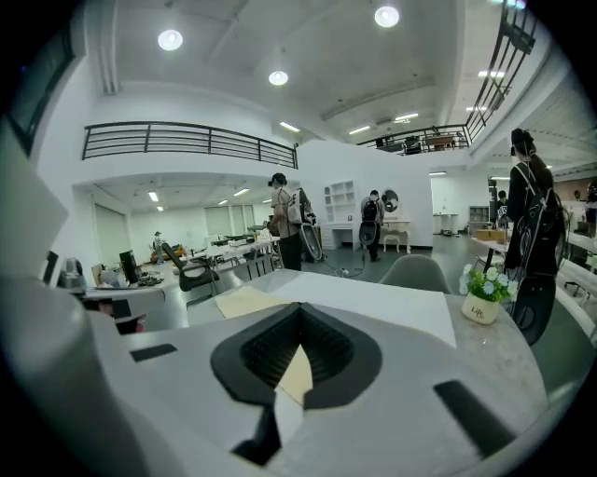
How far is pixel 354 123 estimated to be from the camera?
6.095m

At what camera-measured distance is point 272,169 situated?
4248 millimetres

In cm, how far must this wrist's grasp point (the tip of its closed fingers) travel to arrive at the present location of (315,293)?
56.8

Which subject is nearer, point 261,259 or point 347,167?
point 261,259

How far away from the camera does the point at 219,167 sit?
121.32 inches

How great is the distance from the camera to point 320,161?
13.885 feet

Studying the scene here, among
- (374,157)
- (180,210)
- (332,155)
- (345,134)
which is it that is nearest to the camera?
(374,157)

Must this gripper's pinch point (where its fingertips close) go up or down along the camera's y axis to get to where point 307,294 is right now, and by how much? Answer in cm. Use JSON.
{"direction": "down", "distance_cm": 22.9}

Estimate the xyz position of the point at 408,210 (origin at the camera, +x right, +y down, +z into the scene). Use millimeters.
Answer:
(2652, -576, 2944)

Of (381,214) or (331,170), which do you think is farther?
(331,170)

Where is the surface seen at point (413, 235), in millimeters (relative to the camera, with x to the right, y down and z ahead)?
(2796, 42, 2921)

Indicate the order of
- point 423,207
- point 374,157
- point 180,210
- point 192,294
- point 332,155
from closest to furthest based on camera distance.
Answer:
point 192,294 < point 423,207 < point 374,157 < point 332,155 < point 180,210

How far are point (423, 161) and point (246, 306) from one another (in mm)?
4323

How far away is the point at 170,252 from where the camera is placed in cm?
133.2

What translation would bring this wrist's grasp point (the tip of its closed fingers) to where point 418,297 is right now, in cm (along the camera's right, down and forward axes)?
(48.1, 20.4, 33.1)

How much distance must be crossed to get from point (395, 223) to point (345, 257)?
4.871 feet

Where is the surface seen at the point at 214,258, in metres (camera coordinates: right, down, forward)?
(-1.090, 0.318, 1.622)

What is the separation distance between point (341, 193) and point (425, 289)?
143.45 inches

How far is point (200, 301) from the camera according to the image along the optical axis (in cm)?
183.5

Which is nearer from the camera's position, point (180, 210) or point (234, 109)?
point (234, 109)

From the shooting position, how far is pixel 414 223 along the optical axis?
9.443 feet

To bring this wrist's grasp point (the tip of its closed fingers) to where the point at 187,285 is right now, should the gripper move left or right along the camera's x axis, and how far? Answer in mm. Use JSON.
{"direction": "left", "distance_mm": 1366}

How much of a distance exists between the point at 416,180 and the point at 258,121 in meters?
5.136

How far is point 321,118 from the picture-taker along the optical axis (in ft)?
19.297

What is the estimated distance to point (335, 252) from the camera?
141.82 inches

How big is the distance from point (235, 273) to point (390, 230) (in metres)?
3.757

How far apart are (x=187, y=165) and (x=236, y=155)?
1430mm
